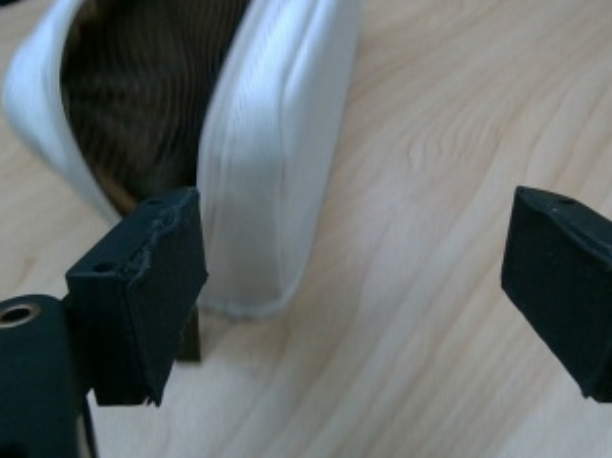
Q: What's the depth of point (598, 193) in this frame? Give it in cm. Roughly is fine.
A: Close to 19 cm.
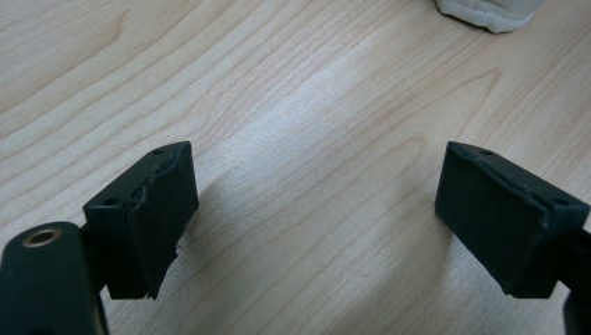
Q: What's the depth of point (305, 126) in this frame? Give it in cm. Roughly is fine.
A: Close to 11 cm.
